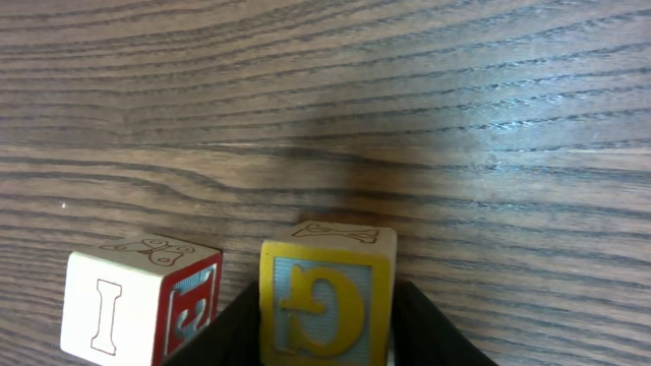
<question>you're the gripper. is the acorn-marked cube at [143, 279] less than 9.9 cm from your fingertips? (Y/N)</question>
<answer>Y</answer>
